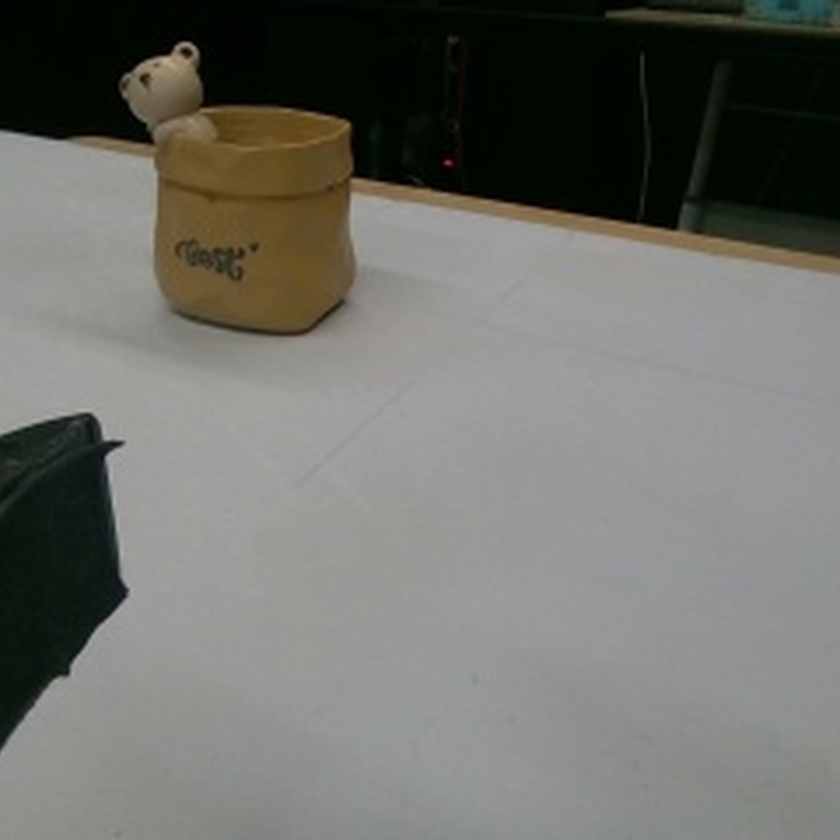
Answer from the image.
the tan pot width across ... 7.6 cm
